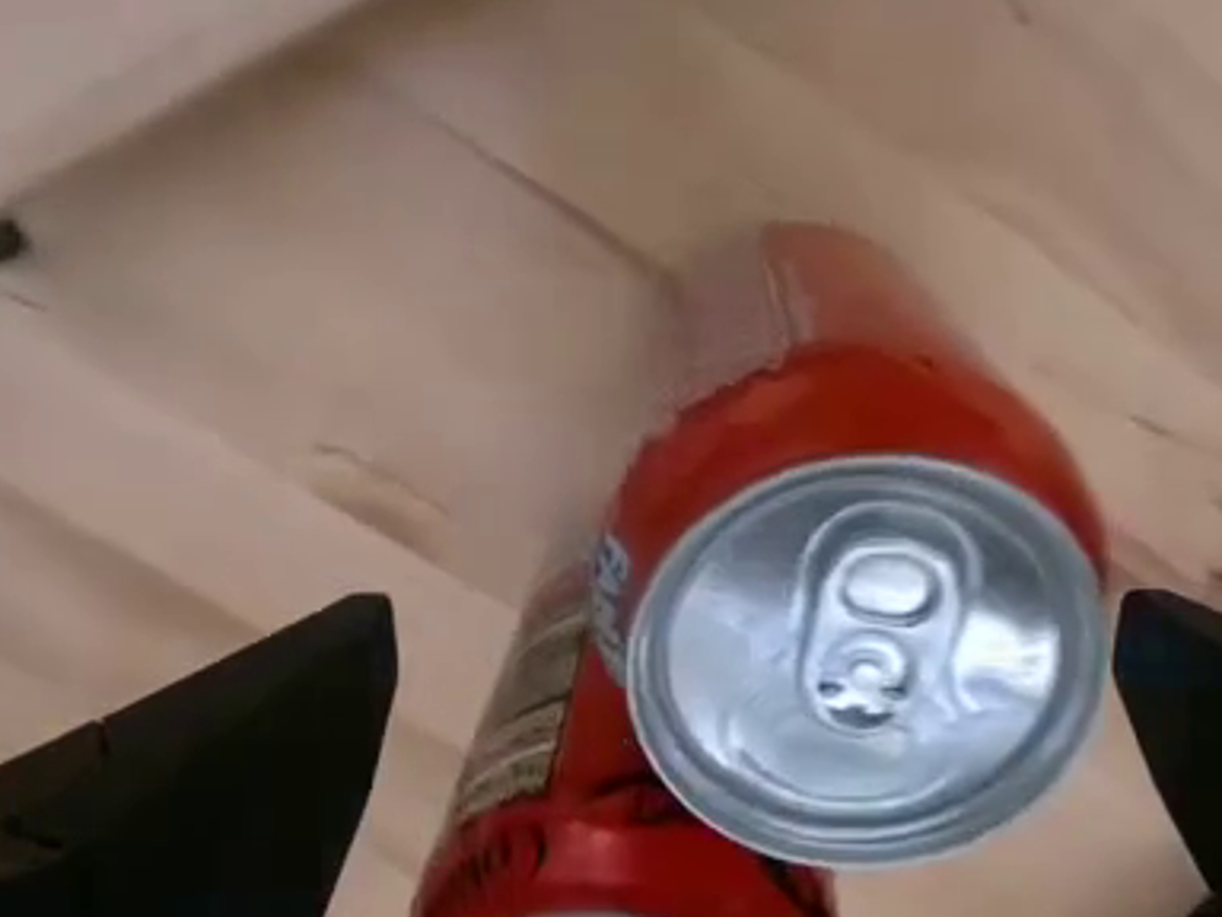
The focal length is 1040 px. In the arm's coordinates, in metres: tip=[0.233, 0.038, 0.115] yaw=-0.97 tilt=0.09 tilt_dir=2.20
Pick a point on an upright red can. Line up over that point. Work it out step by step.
Upright red can: pixel (854, 647)
Spot straight below the gripper: (768, 625)
Offset right in the picture: about 0.009 m
Offset up in the picture: about -0.001 m
Picture right, in the arm's axes = (cos(yaw), sin(yaw)) = (cos(-0.97), sin(-0.97)) = (0.565, -0.825)
Picture up, in the arm's axes = (-sin(yaw), cos(yaw)) = (0.825, 0.565)
Move = offset right * picture right + offset up * picture up = 0.009 * (0.565, -0.825) + (-0.001) * (0.825, 0.565) = (0.004, -0.008) m
Target = tip + move = (0.233, 0.038) + (0.004, -0.008) = (0.237, 0.030) m
Distance to move = sqrt(0.004^2 + (-0.008)^2) = 0.009 m
Lined up before the move (within 0.02 m)? 0.009 < 0.02, so yes
